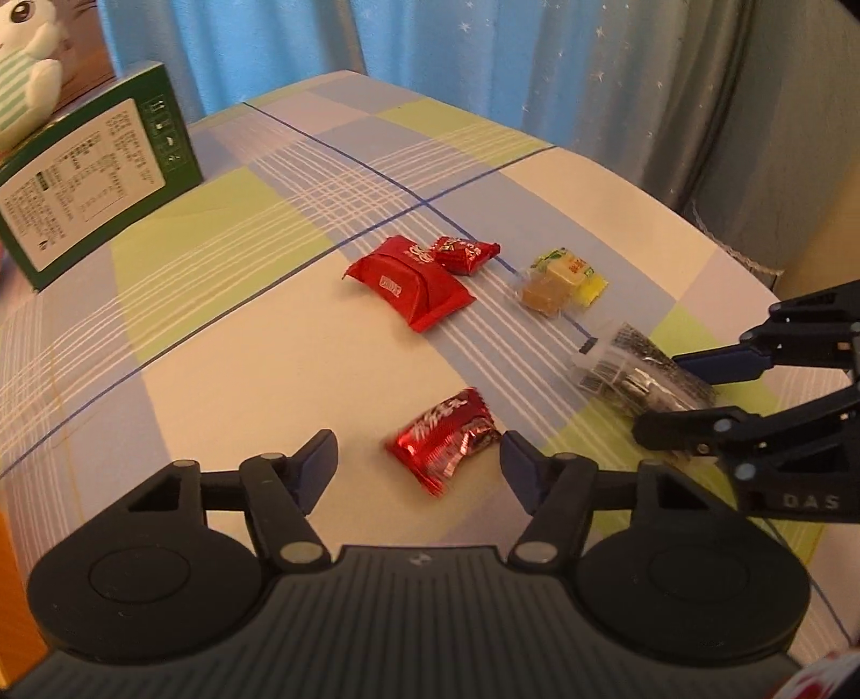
Operator: the shiny red snack packet at pixel (398, 270) how wide
Use cm. No need to be exact.
Robot: roughly 3 cm
Operator: What is the length of the shiny red snack packet at pixel (398, 270) at its widest or tallest, whichever is longer? Use cm. No need to be exact.
Robot: around 5 cm
Operator: How far apart are the green box at pixel (114, 156) and the shiny red snack packet at pixel (398, 270) in real space, point to point? Use cm. No need to be exact.
Robot: The distance is about 27 cm.
